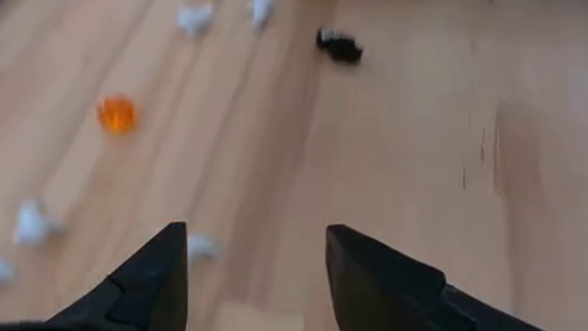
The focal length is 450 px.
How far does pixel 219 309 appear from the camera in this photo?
0.22m

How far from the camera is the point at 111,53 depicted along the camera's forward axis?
1.034 ft

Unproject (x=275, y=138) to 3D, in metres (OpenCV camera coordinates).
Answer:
(-0.012, -0.017, 0.278)

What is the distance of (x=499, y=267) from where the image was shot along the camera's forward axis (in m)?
0.24

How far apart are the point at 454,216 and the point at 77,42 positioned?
28.1 cm

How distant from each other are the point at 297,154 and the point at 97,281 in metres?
0.13

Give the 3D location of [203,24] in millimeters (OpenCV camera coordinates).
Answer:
(-68, -105, 333)

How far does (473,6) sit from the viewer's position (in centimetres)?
35.9

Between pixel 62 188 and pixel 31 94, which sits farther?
pixel 31 94

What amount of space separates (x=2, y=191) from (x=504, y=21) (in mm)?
358

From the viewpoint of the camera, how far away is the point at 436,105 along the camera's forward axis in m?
0.30

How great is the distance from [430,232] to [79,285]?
18.4 cm

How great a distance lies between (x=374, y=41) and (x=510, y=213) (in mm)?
148

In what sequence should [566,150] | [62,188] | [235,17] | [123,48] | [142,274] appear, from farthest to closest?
1. [235,17]
2. [123,48]
3. [566,150]
4. [62,188]
5. [142,274]

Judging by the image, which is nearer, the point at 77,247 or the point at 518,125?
the point at 77,247

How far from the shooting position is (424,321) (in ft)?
0.23

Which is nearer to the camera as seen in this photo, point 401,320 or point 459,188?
point 401,320

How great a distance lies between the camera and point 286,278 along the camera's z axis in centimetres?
22.7

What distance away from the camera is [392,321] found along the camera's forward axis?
0.08m

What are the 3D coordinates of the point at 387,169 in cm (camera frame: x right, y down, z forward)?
(5.2, 0.2, 26.9)

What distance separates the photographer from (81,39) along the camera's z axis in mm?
322

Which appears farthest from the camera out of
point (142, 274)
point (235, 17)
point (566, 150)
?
point (235, 17)

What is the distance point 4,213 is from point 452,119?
0.890 feet
